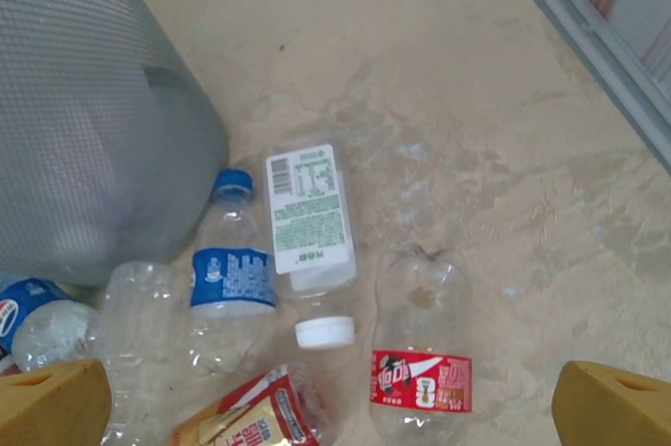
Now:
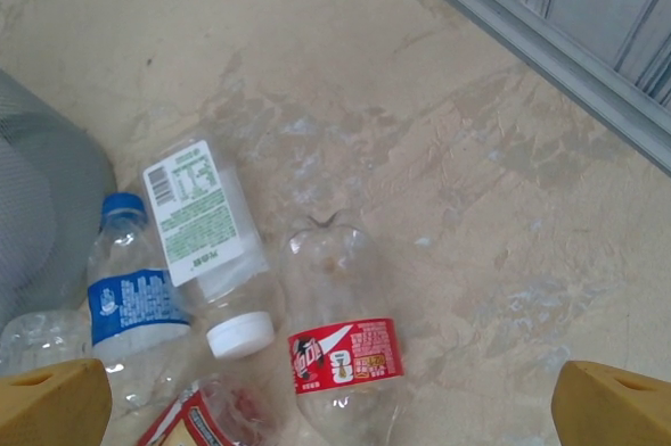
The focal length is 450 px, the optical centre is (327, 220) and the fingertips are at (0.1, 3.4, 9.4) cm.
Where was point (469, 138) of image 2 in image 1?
[577, 207]
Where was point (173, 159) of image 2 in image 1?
[298, 155]
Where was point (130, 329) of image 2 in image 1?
[230, 301]
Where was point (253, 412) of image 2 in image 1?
[321, 403]
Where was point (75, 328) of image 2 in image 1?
[178, 285]
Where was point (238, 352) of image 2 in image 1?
[321, 347]
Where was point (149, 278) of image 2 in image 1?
[253, 258]
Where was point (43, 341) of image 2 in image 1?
[152, 291]
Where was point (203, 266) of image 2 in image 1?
[307, 263]
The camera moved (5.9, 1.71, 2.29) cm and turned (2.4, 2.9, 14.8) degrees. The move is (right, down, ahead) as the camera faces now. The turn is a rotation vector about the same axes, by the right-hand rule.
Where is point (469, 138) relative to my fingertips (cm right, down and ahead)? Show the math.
Same point in image 1: (577, 207)
Lens distortion: small
Corrected for the turn = (577, 207) rotated by (-2.4, -2.9, -14.8) degrees = (539, 167)
Shift in x = 539 - 469 = 70 px
Pixels from centre = 539 - 327 = 212 px
Depth = (focal length · move right - pixels from centre · move ahead) / shift = (450 · 5.9 - 212 · 2.29) / 70 = (2655 - 485.48) / 70 = 2169.52 / 70 = 31.0 cm
Right of the camera = (x - centre x) · depth / focal length = (469 - 327) · 31.0 / 450 = 9.8 cm
Down from the camera = (y - centre y) · depth / focal length = (138 - 220) · 31.0 / 450 = -5.6 cm
Offset = (right, down, depth) - fingertips = (9.8, -5.6, 31.0) - (0.1, 3.4, 9.4) = (9.7, -9.0, 21.6) cm
Between the fingers? no
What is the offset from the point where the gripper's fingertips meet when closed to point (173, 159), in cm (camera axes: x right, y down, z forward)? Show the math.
Same point in image 1: (298, 155)
Lens distortion: small
Corrected for the turn = (298, 155) rotated by (-2.4, -2.9, -14.8) degrees = (262, 186)
Shift in x = 262 - 173 = 89 px
Pixels from centre = 262 - 327 = -65 px
Depth = (focal length · move right - pixels from centre · move ahead) / shift = (450 · 5.9 - (-65) · 2.29) / 89 = (2655 - (-148.85)) / 89 = 2803.85 / 89 = 31.5 cm
Right of the camera = (x - centre x) · depth / focal length = (173 - 327) · 31.5 / 450 = -10.8 cm
Down from the camera = (y - centre y) · depth / focal length = (159 - 220) · 31.5 / 450 = -4.3 cm
Offset = (right, down, depth) - fingertips = (-10.8, -4.3, 31.5) - (0.1, 3.4, 9.4) = (-10.9, -7.7, 22.1) cm
Between the fingers? no
